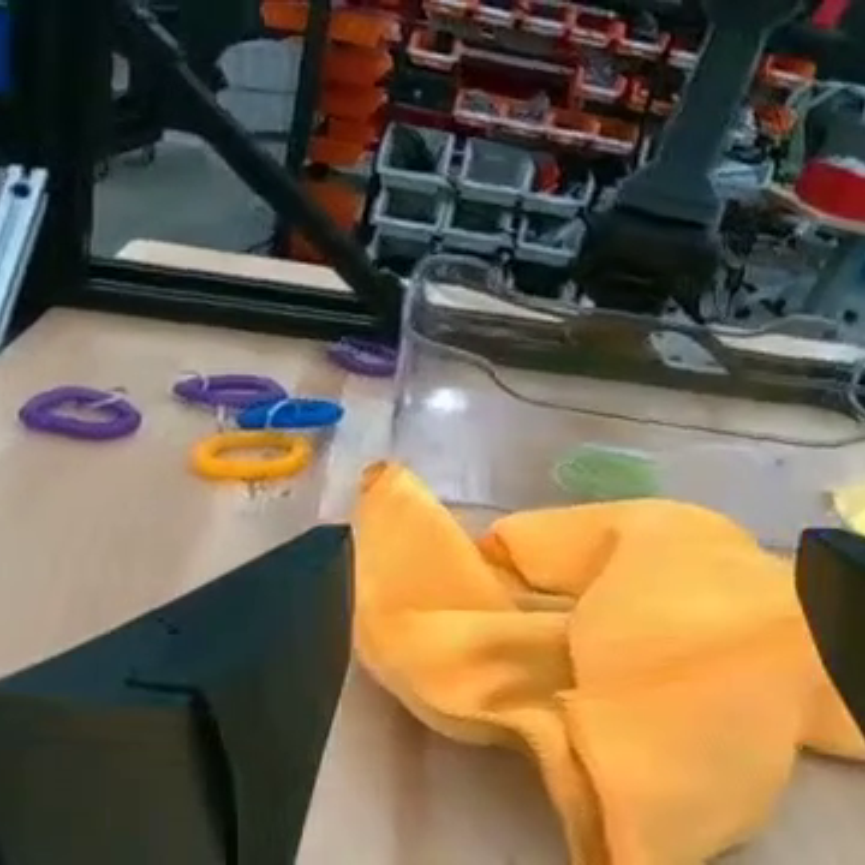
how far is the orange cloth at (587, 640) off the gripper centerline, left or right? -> Roughly 2.3 centimeters right.
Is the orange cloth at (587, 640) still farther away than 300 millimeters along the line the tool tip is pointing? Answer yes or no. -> No.
